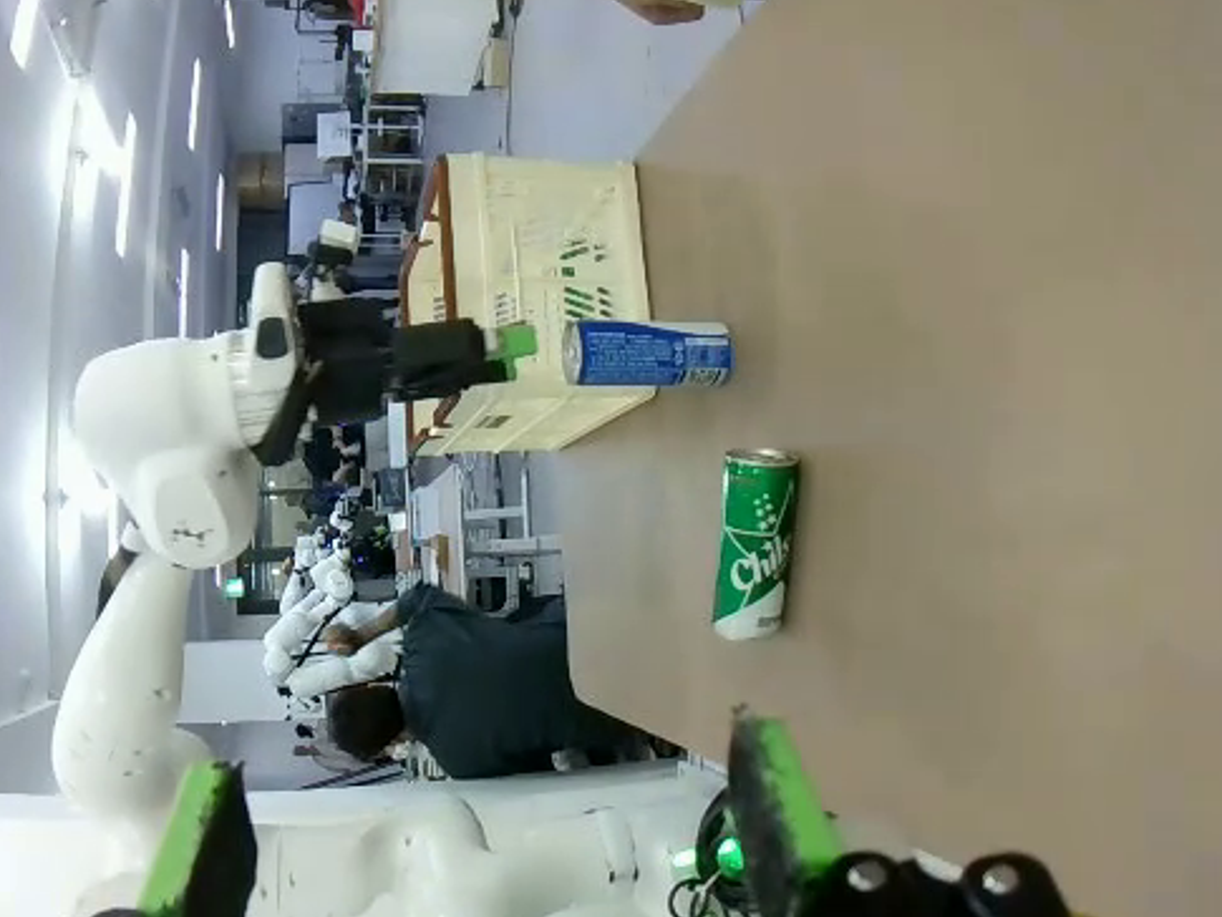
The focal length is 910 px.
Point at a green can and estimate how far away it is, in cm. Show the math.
Pixel: (759, 477)
Edge pixels: (749, 637), (763, 451)
Size in the image = √((763 − 749)² + (637 − 451)²) = 187 px
Actual size ≈ 13.5 cm
Depth = focal length × actual size ÷ size in the image = 910 × 13.5 ÷ 187 = 65.7 cm
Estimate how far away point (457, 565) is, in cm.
309.9
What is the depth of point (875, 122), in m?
0.49
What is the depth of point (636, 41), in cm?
292.3
